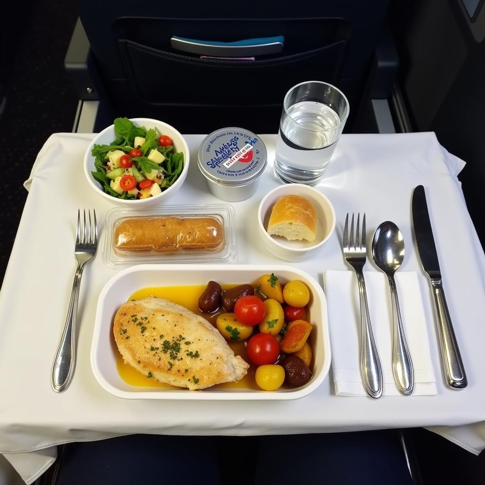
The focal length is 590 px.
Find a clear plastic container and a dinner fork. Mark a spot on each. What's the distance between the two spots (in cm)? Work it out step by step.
Clear plastic container: pixel (169, 235), depth: about 59.1 cm
Dinner fork: pixel (366, 328), depth: about 56.0 cm
Offset in the image plane: about 20.9 cm
Depth offset = 59.1 - 56.0 = 3.1 cm
Straight-line distance = sqrt(offset in the image plane^2 + depth offset^2) = sqrt(20.9^2 + 3.1^2) = 21.1 cm
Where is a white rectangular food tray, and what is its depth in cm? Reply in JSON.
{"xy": [199, 278], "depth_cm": 58.5}
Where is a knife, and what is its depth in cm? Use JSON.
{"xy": [438, 293], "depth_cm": 58.3}
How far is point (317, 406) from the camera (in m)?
0.54
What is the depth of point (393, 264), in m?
0.59
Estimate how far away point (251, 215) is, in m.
0.63
